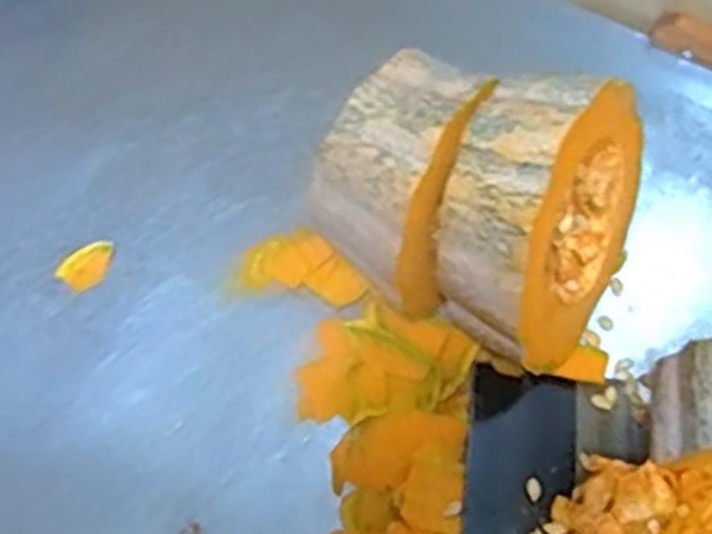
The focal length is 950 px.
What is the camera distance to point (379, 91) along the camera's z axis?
20.83 inches

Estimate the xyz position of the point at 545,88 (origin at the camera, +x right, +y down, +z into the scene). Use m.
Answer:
(0.104, -0.098, 0.508)

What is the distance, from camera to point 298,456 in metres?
0.576

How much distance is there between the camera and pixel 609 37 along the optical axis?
2.281ft

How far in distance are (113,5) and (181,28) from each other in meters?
0.056

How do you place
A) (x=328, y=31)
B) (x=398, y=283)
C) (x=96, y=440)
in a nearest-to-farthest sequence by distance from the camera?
(x=398, y=283), (x=96, y=440), (x=328, y=31)

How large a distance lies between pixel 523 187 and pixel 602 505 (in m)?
0.176

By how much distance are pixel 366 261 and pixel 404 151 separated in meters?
0.066

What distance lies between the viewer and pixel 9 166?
2.184 ft

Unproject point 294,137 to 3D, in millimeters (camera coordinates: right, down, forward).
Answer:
(-42, -90, 665)

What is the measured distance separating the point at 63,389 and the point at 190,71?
0.785ft

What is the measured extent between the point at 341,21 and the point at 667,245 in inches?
11.27

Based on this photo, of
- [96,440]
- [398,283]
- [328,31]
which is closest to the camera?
[398,283]

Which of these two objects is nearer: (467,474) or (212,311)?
(467,474)

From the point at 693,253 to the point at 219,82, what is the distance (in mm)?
354

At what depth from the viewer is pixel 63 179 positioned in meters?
0.658

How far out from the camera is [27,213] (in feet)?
2.128

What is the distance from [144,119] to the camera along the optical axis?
0.679 metres

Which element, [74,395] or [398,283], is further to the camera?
[74,395]

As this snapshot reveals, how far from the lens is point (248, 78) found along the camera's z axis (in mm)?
687

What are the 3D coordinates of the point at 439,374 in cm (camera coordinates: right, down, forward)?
(5.1, 6.5, 57.5)

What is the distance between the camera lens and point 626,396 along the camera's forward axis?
0.575 meters
